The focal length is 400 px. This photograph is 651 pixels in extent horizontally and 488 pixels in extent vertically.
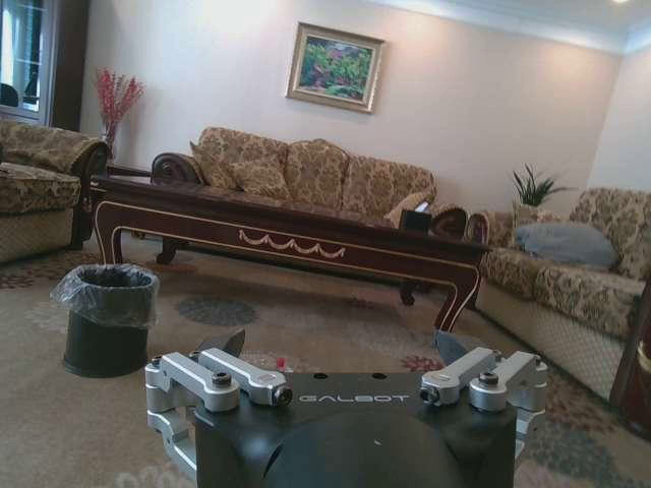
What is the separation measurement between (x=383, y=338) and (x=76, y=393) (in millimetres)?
1226

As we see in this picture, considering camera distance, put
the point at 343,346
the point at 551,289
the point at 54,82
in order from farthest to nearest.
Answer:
1. the point at 54,82
2. the point at 551,289
3. the point at 343,346

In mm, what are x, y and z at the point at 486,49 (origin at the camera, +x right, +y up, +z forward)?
(1502, 1790, 3573)

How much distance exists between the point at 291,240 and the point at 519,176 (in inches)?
110.65

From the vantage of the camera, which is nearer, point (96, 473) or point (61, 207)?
point (96, 473)

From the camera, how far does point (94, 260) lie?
7.132 ft

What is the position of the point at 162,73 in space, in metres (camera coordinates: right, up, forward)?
(-1.405, 1.540, 3.512)

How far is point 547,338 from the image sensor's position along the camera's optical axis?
1843 mm

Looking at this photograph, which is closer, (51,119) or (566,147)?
(51,119)

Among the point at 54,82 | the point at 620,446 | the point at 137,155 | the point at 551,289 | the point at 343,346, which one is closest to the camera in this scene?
the point at 620,446

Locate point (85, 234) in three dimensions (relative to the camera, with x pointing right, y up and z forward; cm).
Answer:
(-139.8, 7.5, 235.7)

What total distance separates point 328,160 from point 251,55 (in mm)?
1176

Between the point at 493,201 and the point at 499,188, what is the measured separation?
0.137m

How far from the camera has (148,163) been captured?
359.1cm

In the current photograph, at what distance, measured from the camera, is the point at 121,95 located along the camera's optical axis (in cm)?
344.2

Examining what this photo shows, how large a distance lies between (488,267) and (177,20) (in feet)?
10.710

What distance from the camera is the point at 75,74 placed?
3.357 metres

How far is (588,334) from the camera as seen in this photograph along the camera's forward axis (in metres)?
1.603

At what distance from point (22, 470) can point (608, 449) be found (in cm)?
152.3

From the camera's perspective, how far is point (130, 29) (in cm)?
344.6

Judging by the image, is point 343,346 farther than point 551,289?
No

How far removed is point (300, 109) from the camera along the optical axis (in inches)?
141.88

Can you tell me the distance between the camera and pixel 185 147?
358.6cm
